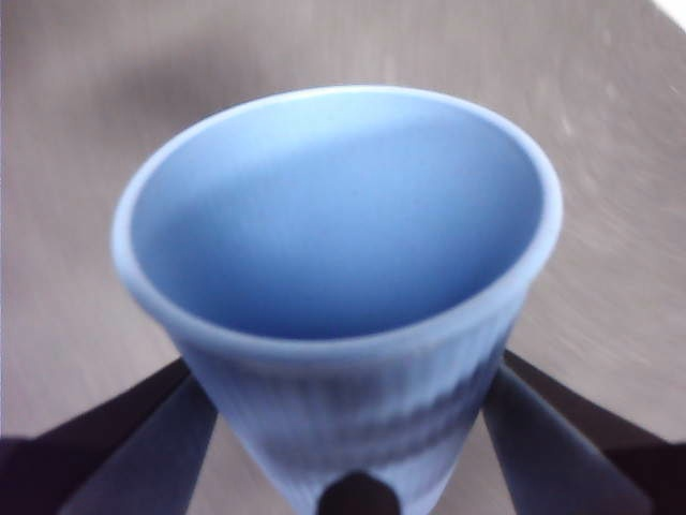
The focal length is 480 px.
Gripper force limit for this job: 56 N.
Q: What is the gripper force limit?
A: The gripper force limit is 56 N.
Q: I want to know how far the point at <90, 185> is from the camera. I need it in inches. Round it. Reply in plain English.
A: The camera is 9 inches from the point at <90, 185>.
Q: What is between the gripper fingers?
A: A blue cup
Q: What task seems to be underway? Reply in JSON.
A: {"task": "holding or grasping a blue cup with a gripper"}
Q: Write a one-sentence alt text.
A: A blue cup sits between dark gripper fingers above a blurry grey-brown surface.
